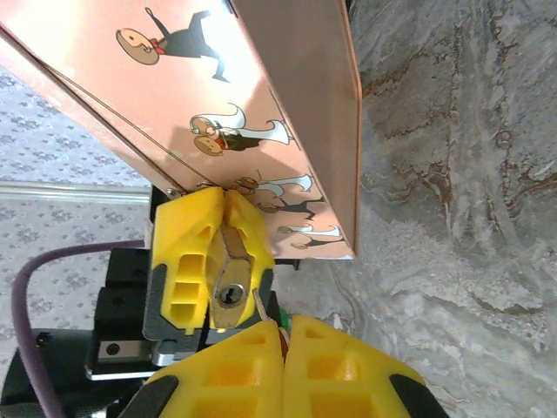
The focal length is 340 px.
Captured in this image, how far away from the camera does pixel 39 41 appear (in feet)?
0.302

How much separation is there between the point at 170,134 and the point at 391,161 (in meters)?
0.199

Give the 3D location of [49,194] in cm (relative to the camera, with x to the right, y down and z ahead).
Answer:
(-60.5, -3.9, 88.4)

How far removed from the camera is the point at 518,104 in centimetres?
16.8

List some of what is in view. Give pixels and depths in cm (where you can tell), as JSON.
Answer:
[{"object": "key", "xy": [263, 309]}, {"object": "small brass padlock", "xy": [228, 283], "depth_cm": 11.5}]

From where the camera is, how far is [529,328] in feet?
0.518

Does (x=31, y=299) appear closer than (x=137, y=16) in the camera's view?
No

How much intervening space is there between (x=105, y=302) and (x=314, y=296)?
0.291m

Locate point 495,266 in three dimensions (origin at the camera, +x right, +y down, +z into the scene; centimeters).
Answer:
(11.3, 3.0, 17.7)

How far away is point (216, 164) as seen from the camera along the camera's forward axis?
140 mm

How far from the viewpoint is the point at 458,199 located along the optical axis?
8.02 inches

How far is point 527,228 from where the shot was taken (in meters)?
0.161

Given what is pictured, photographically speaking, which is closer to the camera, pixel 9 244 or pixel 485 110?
pixel 485 110

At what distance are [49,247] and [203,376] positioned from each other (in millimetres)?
965

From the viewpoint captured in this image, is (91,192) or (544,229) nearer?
(544,229)

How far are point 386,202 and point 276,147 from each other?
17.6cm

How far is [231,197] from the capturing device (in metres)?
0.144

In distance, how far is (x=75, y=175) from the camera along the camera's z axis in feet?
2.829
